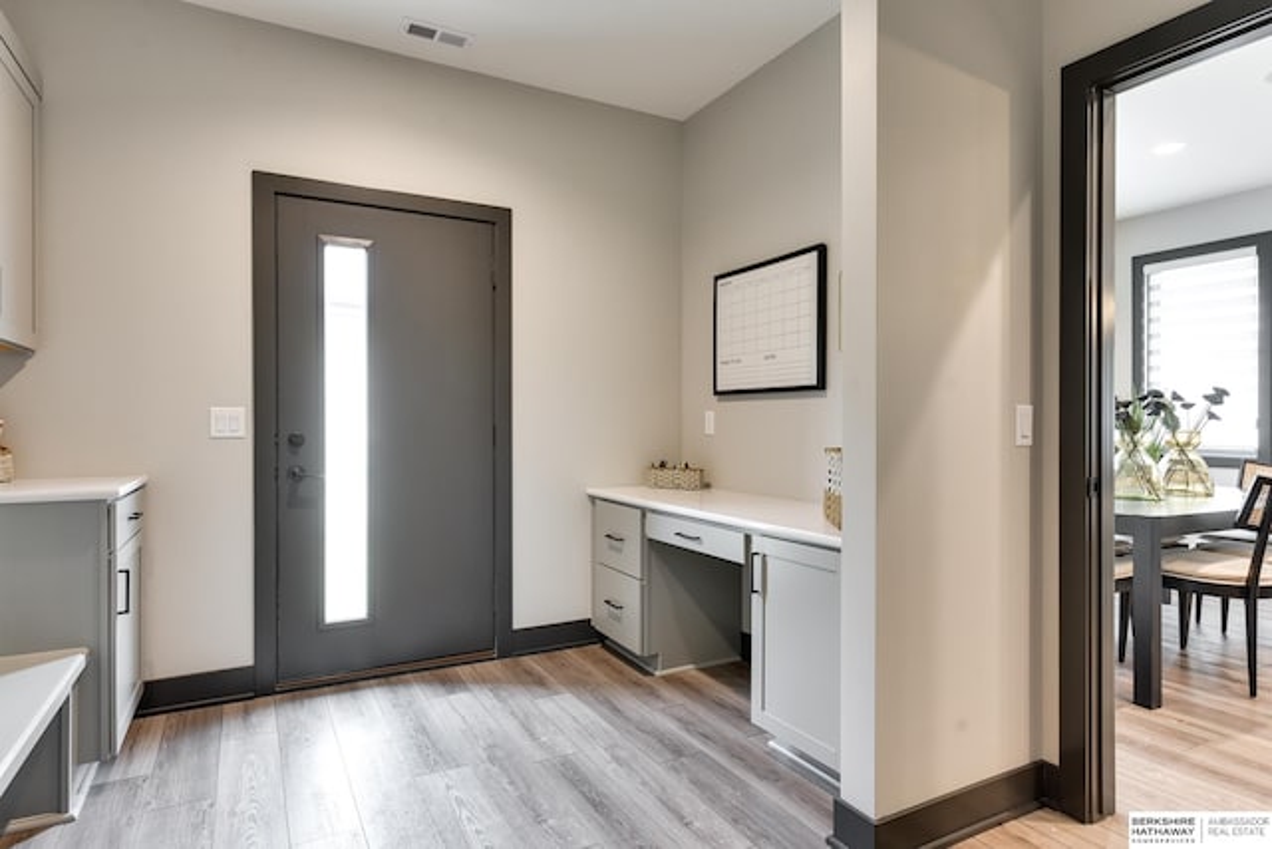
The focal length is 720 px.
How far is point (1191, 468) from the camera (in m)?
3.62
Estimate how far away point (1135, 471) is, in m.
3.55
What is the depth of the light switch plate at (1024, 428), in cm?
209.8
